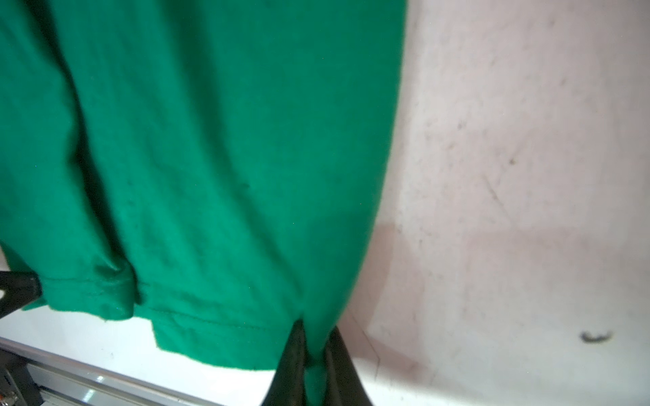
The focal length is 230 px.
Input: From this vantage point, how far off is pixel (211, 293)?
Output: approximately 0.101 m
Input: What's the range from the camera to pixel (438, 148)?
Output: approximately 0.065 m
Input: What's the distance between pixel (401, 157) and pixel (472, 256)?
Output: approximately 0.037 m
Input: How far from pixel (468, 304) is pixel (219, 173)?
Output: approximately 0.094 m
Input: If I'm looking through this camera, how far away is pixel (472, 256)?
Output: approximately 0.071 m
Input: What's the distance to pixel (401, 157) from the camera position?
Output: approximately 0.069 m
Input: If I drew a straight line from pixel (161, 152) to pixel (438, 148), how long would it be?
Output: approximately 0.094 m
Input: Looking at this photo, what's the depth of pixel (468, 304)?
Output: approximately 0.075 m
